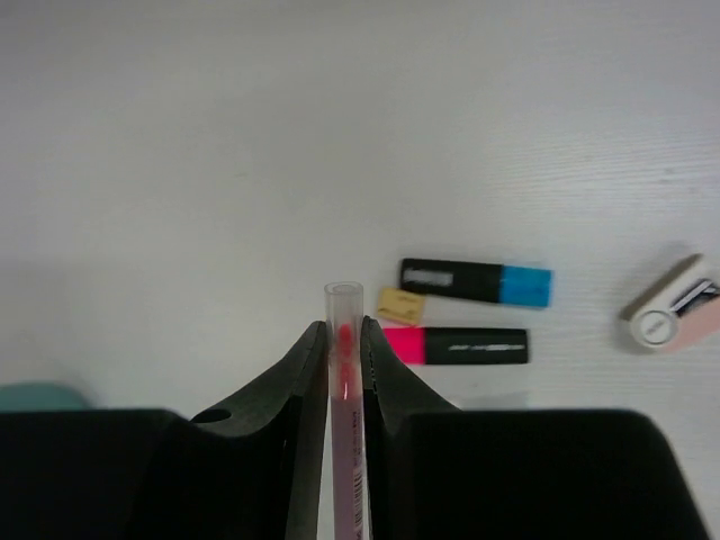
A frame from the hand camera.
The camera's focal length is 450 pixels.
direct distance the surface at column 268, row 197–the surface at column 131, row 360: 7.8 in
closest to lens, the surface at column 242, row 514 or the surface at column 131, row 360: the surface at column 242, row 514
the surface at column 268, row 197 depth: 14.5 in
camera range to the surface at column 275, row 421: 2.7 in
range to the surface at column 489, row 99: 12.7 in
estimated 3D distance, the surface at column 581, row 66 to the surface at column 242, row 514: 13.7 in
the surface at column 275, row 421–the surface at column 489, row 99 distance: 12.3 in
